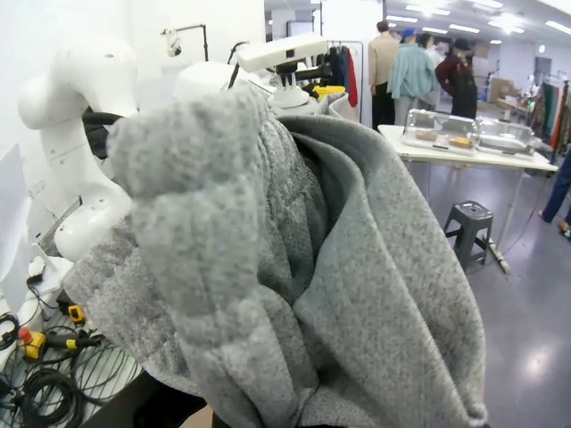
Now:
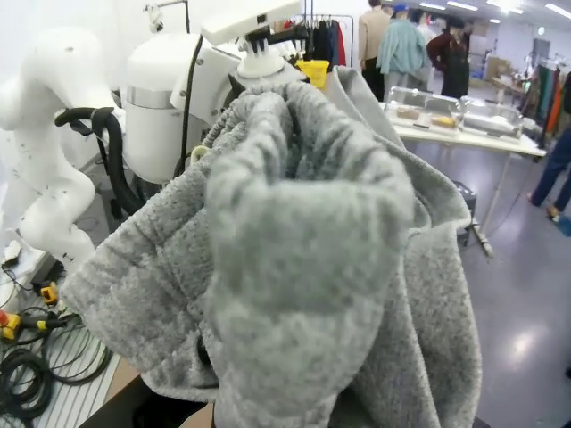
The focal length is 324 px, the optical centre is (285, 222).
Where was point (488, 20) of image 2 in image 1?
[489, 42]
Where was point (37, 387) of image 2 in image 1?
[67, 408]
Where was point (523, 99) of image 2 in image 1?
[528, 119]
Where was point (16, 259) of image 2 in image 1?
[40, 276]
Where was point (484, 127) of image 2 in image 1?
[498, 145]
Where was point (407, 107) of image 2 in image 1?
[424, 129]
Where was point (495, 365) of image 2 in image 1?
[519, 377]
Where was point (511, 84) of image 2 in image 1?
[516, 104]
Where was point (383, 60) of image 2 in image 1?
[393, 85]
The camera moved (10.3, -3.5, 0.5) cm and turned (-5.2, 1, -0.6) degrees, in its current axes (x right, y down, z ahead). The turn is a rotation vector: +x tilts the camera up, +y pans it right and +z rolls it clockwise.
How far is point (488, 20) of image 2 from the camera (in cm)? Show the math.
In image 1: (489, 42)
Lens distortion: too large to triangulate
Estimated depth ~ 390.9 cm
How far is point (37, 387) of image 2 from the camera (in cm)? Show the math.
In image 1: (67, 408)
Lens distortion: too large to triangulate
Estimated depth ~ 59.0 cm
